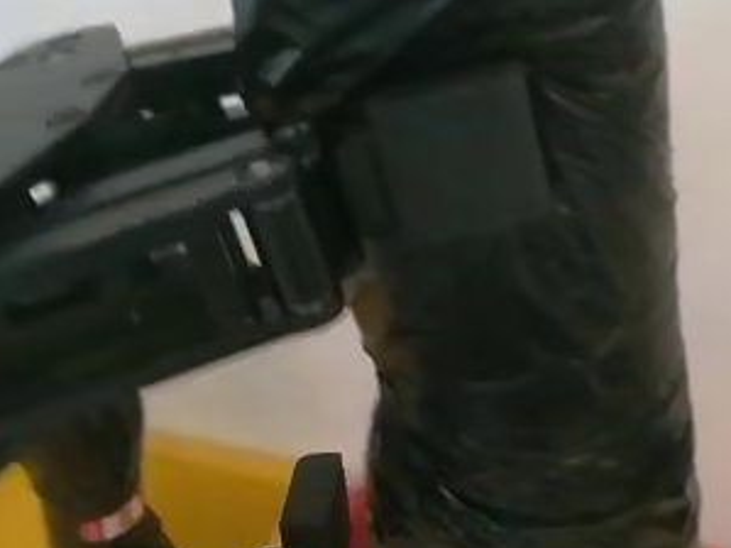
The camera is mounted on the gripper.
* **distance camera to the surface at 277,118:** 0.13 metres
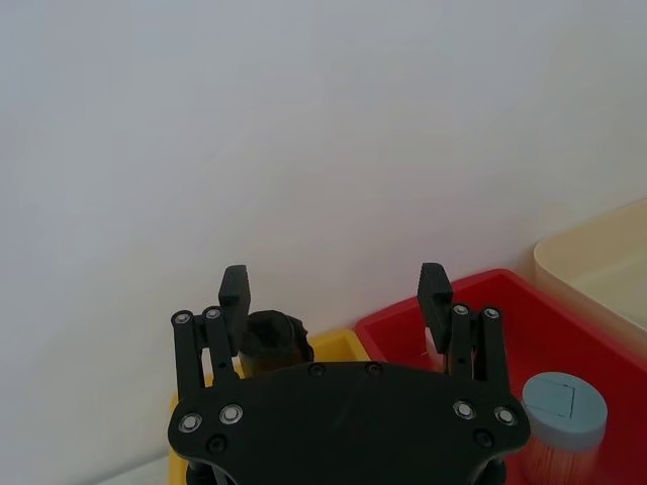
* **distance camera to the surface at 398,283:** 0.40 metres
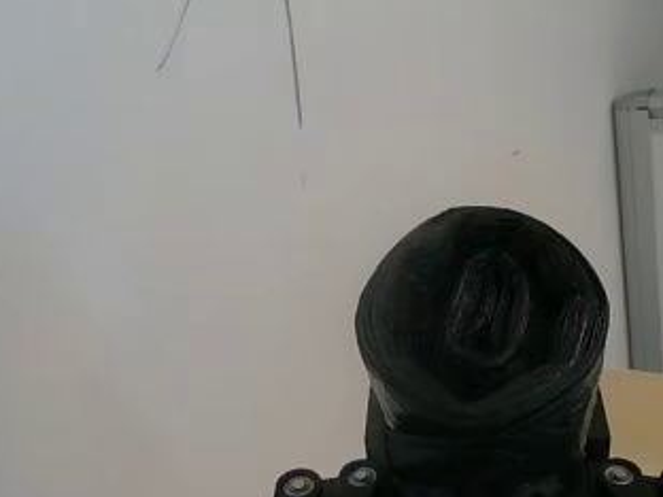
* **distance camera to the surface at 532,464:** 0.14 metres
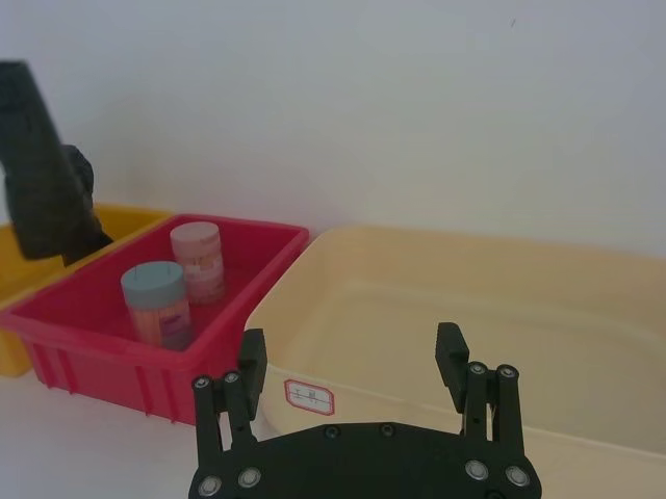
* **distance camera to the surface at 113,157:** 0.52 metres
